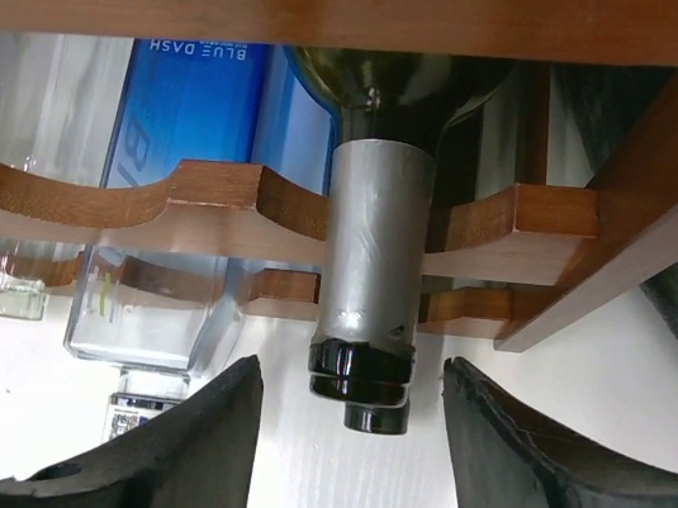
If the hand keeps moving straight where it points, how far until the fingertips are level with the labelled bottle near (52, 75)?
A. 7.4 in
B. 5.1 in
A

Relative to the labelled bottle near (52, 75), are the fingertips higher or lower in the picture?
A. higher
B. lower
B

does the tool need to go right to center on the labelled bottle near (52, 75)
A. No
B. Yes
A

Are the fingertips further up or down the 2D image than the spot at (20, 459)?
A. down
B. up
B

